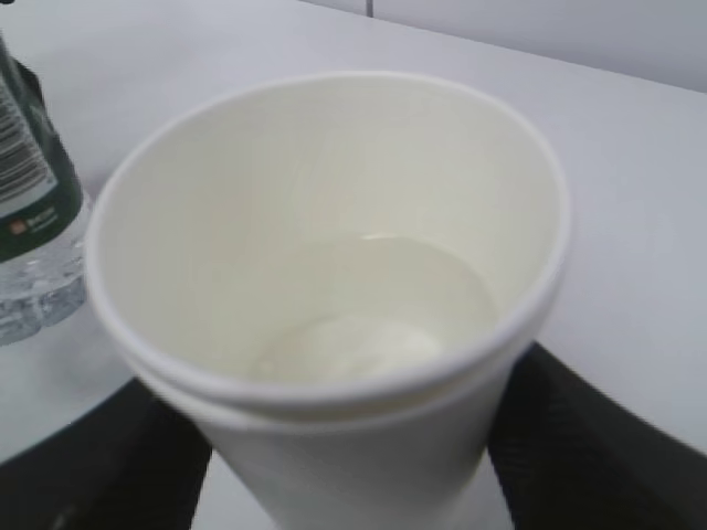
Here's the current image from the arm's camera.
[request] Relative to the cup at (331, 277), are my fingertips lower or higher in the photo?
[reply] lower
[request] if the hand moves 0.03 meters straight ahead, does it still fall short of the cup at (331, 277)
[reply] no
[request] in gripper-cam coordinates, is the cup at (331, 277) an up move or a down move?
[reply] up
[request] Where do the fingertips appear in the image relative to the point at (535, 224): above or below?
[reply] below
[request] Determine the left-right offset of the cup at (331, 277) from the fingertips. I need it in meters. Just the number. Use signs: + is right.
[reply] -0.004
